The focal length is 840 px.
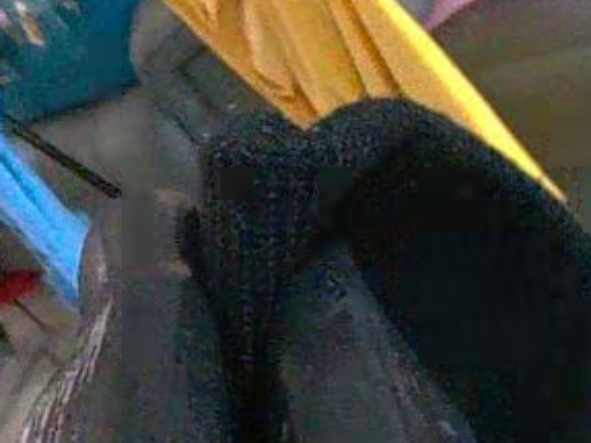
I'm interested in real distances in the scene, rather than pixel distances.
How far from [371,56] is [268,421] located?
70.2 cm

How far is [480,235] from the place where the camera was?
0.09 metres

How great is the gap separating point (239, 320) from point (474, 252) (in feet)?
0.11

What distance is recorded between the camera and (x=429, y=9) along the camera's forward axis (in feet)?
2.89

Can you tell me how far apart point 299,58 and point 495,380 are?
0.69 m

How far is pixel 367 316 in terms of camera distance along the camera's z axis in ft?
0.23

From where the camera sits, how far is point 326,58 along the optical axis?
2.513 ft

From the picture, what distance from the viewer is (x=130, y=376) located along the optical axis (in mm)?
60

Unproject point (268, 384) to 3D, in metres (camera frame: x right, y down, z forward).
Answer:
(-0.002, 0.013, 0.066)

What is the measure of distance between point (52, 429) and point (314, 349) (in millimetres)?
21

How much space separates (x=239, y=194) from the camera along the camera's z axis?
7.0cm

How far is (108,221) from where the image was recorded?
78mm

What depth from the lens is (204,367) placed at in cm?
6.1

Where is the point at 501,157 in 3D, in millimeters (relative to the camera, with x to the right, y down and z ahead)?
(21, -7, 91)

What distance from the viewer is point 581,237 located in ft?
0.31

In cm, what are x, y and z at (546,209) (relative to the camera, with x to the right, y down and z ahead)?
(2.6, -0.1, 9.3)

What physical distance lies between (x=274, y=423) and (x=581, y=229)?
48mm
